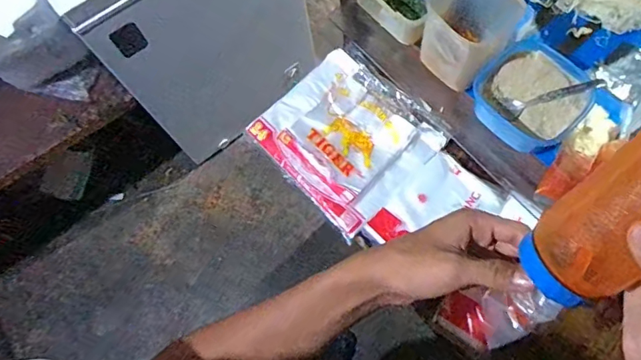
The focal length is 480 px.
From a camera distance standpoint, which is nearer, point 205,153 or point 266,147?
point 266,147

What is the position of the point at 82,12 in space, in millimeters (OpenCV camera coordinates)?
(-472, -337, 968)

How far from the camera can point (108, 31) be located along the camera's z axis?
3.432ft

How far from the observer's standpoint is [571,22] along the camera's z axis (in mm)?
632

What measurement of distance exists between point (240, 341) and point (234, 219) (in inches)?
49.80

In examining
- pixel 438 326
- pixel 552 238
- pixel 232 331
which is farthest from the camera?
pixel 438 326

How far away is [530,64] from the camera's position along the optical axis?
56.1 cm

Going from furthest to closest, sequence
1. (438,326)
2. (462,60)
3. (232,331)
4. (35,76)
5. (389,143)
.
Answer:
(35,76), (389,143), (438,326), (462,60), (232,331)

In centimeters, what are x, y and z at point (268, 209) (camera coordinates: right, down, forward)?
(-17.2, 9.6, 166.6)

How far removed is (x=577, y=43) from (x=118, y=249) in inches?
59.90

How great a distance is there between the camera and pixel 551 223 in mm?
332

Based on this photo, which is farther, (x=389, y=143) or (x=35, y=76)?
(x=35, y=76)

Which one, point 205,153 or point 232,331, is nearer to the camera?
point 232,331

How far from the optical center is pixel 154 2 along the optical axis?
1064 mm

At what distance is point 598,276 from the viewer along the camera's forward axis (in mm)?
306

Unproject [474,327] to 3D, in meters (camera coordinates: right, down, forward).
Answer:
(0.202, 0.192, 0.637)

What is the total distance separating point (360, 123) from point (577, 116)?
32.3 centimetres

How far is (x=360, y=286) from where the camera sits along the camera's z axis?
1.310 ft

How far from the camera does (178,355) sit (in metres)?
0.45

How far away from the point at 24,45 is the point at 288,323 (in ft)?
3.20

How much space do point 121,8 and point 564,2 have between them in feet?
2.82

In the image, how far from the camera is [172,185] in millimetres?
1718

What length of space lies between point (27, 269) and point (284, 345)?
1.52 metres
